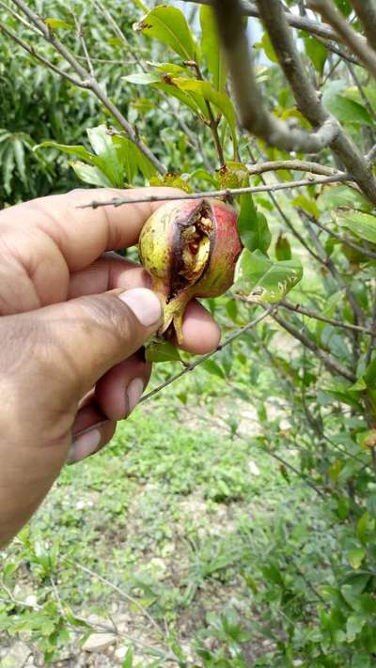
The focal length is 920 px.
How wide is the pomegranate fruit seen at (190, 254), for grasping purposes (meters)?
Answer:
0.036 meters.
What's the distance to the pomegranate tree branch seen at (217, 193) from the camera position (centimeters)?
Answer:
27.1 centimeters.
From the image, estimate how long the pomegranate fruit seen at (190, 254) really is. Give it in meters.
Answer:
0.053 meters.
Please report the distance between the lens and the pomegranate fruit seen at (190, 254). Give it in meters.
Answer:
0.345 meters.
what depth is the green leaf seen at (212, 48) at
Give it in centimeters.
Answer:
33.0 centimeters.
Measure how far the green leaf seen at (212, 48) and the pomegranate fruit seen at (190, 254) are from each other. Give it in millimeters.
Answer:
74 millimeters.
